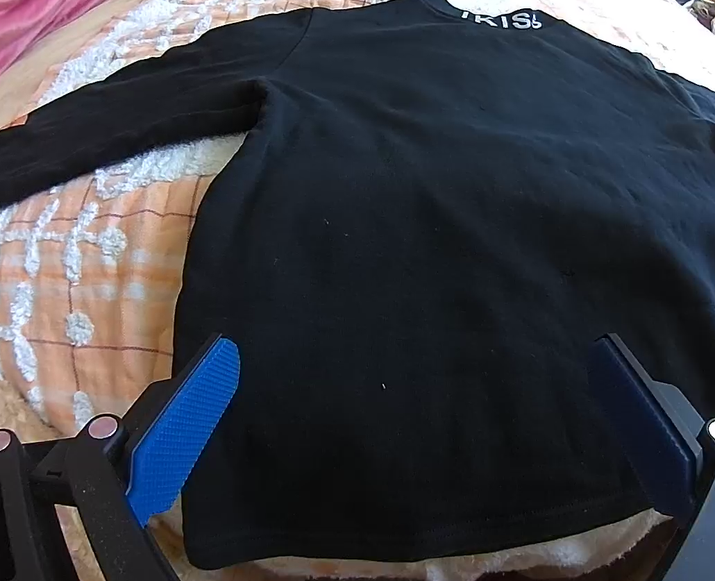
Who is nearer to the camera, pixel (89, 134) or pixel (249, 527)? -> Pixel (249, 527).
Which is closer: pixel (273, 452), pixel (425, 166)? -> Pixel (273, 452).
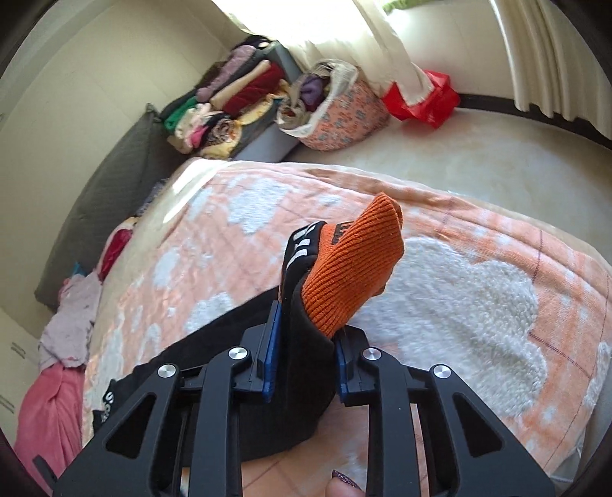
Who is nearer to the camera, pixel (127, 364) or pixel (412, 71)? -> Pixel (127, 364).
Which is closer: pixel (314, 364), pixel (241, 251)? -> Pixel (314, 364).
